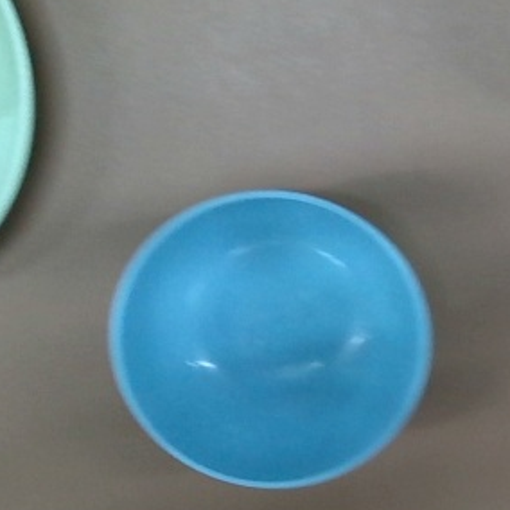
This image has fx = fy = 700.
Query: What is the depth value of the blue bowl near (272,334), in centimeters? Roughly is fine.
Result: I'd estimate 34 centimeters.
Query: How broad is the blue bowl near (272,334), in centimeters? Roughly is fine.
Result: Probably around 14 centimeters.
